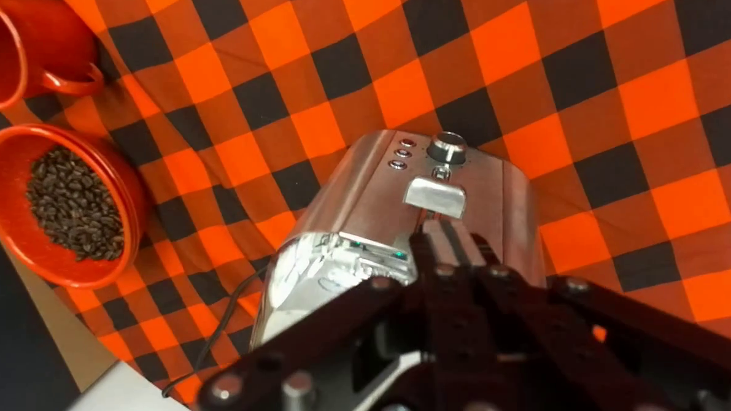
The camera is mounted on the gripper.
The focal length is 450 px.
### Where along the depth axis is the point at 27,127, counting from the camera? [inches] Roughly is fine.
15 in

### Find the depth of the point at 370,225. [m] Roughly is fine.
0.23 m

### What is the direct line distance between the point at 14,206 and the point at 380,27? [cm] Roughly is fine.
40 cm

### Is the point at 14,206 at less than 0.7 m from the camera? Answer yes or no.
yes

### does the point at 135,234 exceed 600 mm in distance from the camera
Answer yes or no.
no

